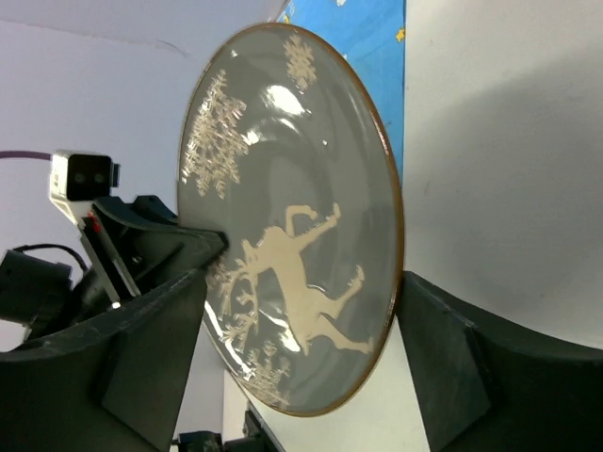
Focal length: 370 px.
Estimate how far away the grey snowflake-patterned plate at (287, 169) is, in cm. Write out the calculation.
Actual size ≈ 19.4 cm
Edges: (246, 29), (339, 404)
Size in pixels = √((339 − 246)² + (404 − 29)²) = 386 px
Depth = focal length × actual size ÷ size in pixels = 370 × 19.4 ÷ 386 = 18.6 cm
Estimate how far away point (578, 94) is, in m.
0.20
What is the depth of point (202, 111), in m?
0.25
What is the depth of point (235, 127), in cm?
23.5
